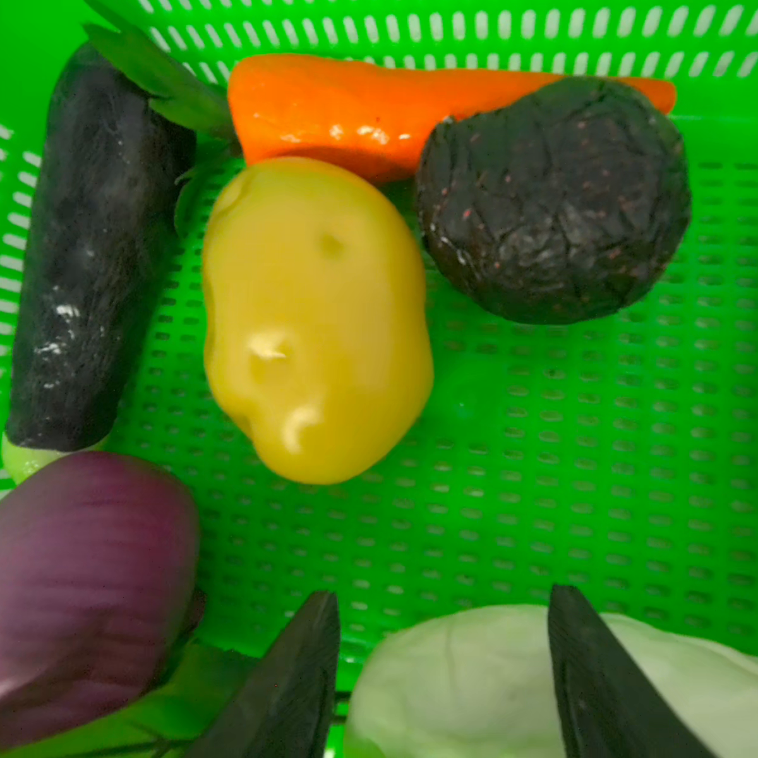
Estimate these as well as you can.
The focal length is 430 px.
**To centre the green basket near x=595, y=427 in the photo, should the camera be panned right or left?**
right

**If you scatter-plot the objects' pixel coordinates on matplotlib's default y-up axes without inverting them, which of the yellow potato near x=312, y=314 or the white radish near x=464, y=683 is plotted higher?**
the white radish

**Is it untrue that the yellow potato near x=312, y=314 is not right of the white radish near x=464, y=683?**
no

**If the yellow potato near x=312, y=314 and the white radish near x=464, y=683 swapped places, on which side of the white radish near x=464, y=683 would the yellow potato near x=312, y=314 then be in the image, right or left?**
right

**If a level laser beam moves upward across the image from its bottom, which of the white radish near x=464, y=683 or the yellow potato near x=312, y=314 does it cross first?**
the white radish

